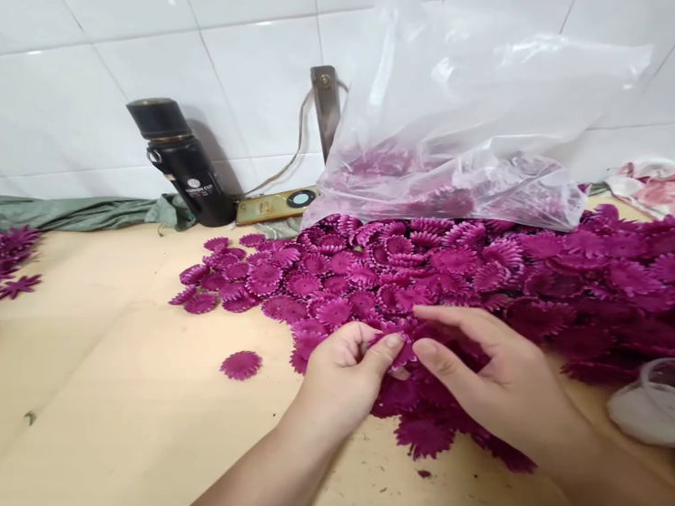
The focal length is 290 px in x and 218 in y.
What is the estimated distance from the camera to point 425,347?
16.0cm

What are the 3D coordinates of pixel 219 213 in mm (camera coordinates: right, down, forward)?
(-212, -92, 525)

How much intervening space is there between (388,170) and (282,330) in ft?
0.97

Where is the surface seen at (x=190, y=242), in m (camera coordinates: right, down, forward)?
(-0.262, -0.022, 0.511)

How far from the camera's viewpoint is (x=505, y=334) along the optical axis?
0.550ft

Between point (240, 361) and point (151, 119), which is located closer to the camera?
point (240, 361)

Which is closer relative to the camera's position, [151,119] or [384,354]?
[384,354]

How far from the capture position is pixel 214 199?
503mm

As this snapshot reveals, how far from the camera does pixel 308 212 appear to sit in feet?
1.44

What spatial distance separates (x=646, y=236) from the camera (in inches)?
10.78

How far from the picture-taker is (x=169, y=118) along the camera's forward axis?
0.41 metres

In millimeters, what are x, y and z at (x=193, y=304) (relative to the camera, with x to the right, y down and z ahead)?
(-184, 88, 356)

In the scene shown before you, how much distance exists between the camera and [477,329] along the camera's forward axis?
17.4 cm

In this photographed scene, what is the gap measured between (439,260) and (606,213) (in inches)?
7.65

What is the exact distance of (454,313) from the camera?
0.636ft

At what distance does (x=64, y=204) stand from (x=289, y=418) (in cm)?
71.5

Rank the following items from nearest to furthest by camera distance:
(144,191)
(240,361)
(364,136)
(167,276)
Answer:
(240,361), (364,136), (167,276), (144,191)

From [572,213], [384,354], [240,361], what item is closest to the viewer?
[384,354]

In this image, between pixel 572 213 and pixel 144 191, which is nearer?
pixel 572 213

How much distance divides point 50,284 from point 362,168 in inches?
21.41

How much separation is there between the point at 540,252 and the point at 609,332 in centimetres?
11.0

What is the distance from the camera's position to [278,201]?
0.54 meters

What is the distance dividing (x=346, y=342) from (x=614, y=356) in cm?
24.0
